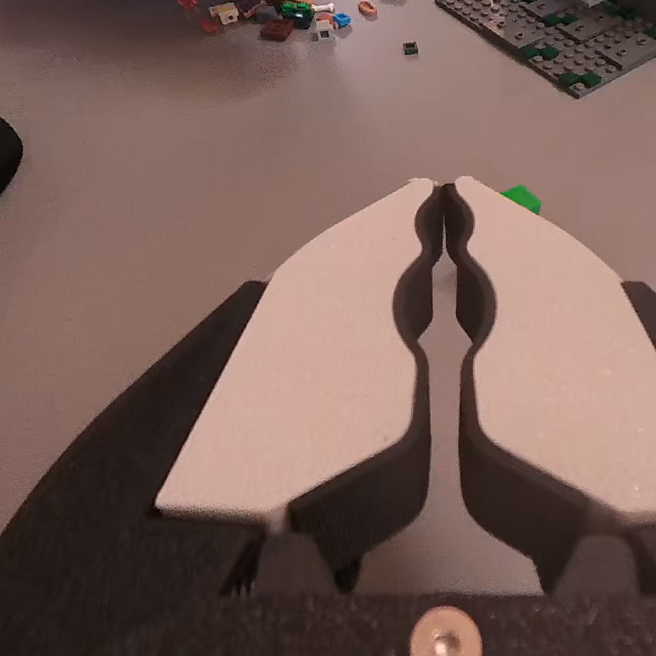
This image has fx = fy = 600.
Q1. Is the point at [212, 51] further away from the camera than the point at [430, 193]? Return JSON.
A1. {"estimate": true}

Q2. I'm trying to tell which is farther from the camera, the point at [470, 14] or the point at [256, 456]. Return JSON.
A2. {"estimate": "point at [470, 14]"}

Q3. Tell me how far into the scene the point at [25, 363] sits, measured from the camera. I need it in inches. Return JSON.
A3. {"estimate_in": 10.2}

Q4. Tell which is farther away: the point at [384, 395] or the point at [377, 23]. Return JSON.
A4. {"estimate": "point at [377, 23]"}

